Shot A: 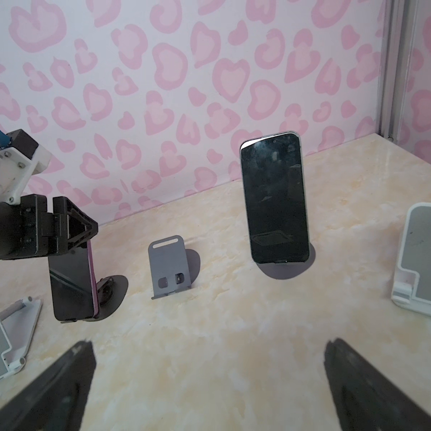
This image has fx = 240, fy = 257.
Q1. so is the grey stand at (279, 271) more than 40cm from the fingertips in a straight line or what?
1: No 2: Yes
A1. 1

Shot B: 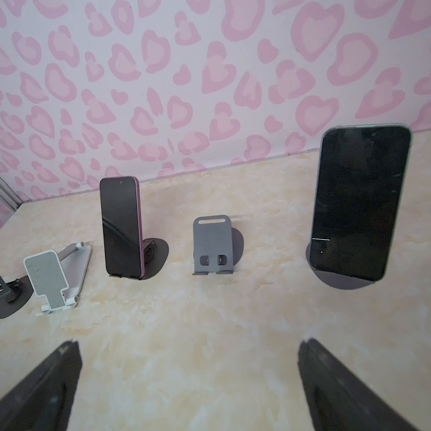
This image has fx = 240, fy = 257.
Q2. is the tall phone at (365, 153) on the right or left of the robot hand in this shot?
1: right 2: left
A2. 1

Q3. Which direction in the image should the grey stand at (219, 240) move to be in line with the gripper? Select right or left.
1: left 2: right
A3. 1

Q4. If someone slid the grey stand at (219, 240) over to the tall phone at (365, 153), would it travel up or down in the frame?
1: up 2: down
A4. 1

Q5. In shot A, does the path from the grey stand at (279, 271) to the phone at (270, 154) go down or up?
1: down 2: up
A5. 2

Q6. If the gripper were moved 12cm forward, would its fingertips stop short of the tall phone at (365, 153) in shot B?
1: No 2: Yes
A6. 2

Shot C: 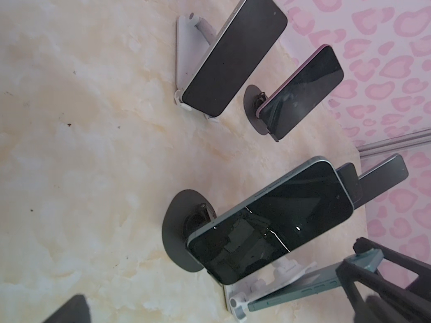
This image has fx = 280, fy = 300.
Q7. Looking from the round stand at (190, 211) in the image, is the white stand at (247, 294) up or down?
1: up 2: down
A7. 2

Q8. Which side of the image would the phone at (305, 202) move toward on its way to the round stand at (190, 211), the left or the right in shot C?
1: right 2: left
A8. 2

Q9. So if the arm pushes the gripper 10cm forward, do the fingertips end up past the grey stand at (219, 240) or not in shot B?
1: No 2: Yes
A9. 1

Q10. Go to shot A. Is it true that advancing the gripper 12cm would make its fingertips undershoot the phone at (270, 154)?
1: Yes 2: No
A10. 1

